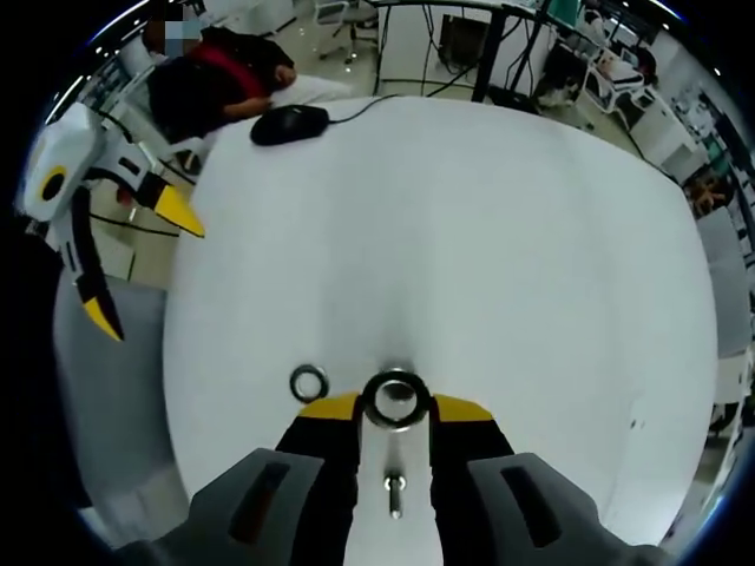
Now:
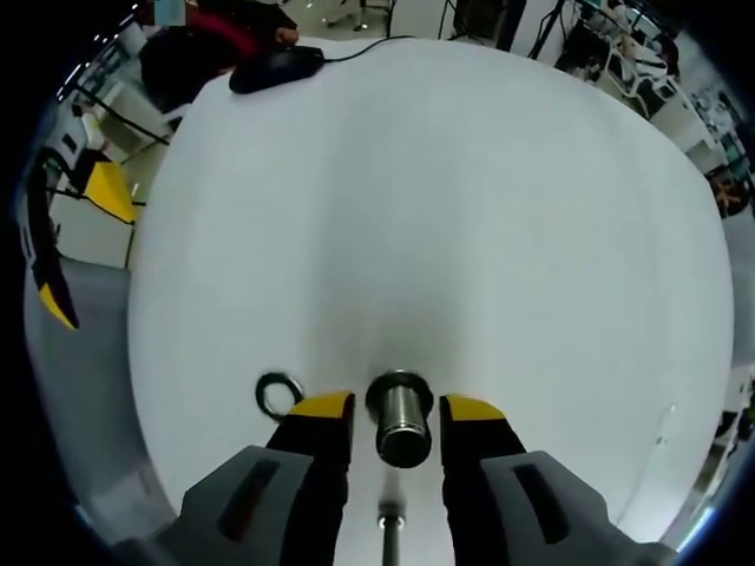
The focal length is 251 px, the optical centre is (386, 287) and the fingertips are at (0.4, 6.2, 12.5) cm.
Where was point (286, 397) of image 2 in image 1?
[314, 384]
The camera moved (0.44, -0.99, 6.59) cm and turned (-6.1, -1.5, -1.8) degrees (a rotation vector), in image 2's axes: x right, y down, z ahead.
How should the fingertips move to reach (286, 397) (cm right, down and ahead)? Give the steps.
Same point in image 1: (314, 384)
Lens distortion: too large to triangulate
Depth ≈ 13.4 cm
Right of the camera ≈ -6.1 cm
Down from the camera ≈ 6.7 cm
Offset = (right, down, depth) - fingertips = (-6.1, 6.7, 13.4) - (0.4, 6.2, 12.5) = (-6.5, 0.5, 0.9) cm
If I closed now, would that point be between the fingertips? no
